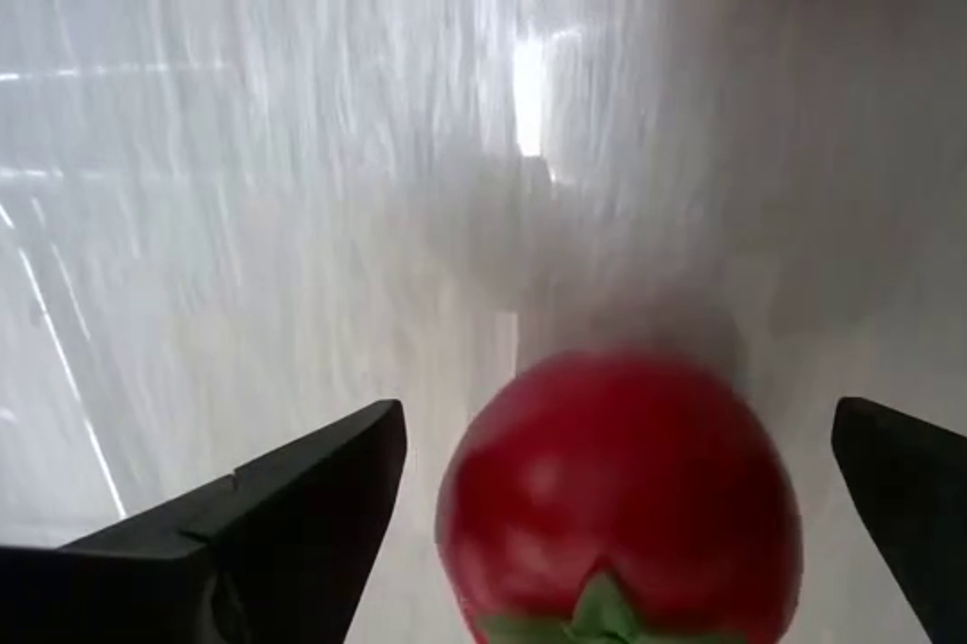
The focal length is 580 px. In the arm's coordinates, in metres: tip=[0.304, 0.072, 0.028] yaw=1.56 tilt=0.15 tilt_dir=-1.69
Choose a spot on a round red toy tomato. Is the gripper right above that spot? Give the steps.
Round red toy tomato: pixel (618, 492)
Going straight down, the gripper lands at: (619, 428)
Offset right in the picture ≈ 0.001 m
Offset up in the picture ≈ -0.001 m
Picture right, in the arm's axes = (cos(yaw), sin(yaw)) = (cos(1.56), sin(1.56)) = (0.011, 1.000)
Picture up, in the arm's axes = (-sin(yaw), cos(yaw)) = (-1.000, 0.011)
Move = offset right × picture right + offset up × picture up = 0.001 × (0.011, 1.000) + (-0.001) × (-1.000, 0.011) = (0.001, 0.001) m
New position = tip + move = (0.304, 0.072) + (0.001, 0.001) = (0.305, 0.073) m
Distance to move = √(0.001² + 0.001²) = 0.001 m
Lined up (within 0.02 m)? 0.001 < 0.02, so yes
